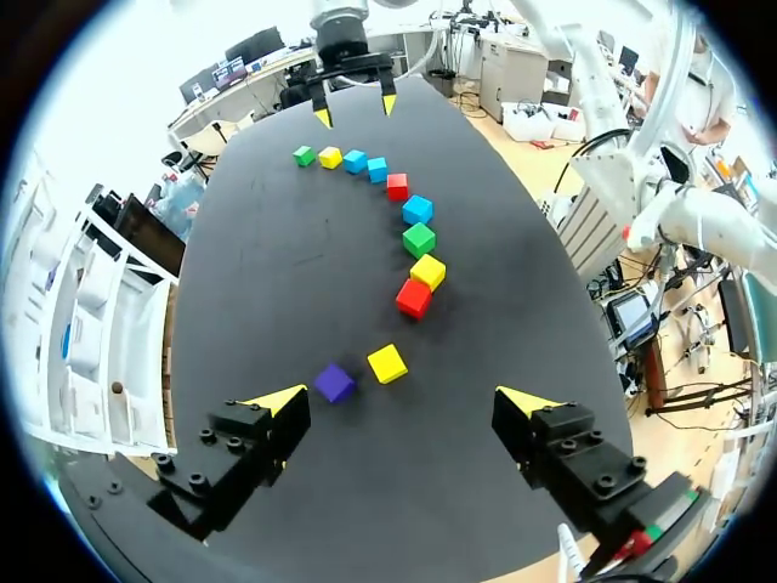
Operator: the purple cube at column 334, row 383 how wide
Robot: 36 mm.
